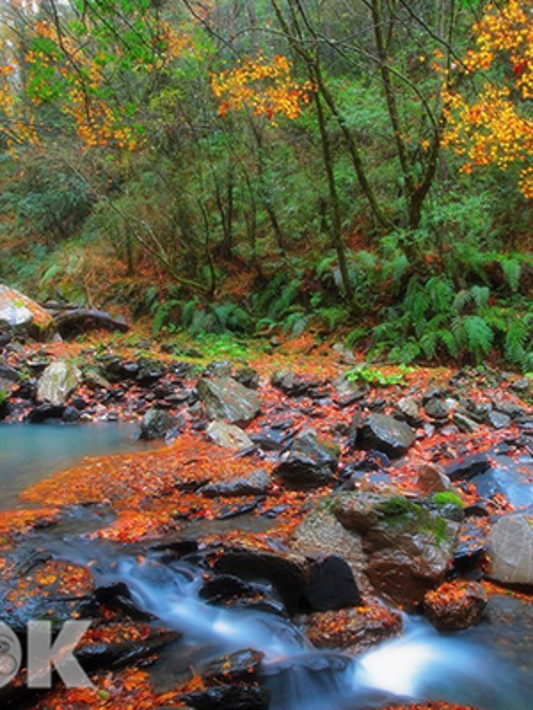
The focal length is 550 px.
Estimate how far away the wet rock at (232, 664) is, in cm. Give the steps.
Opposite edges: (200, 668), (262, 664)
Physical size ~ 33.9 cm
Size in pixels = sqrt((262 - 200)**2 + (668 - 664)**2) = 62 px
Distance = focal length * physical size / size in pixels = 550 * 33.9 / 62 = 300.7 cm
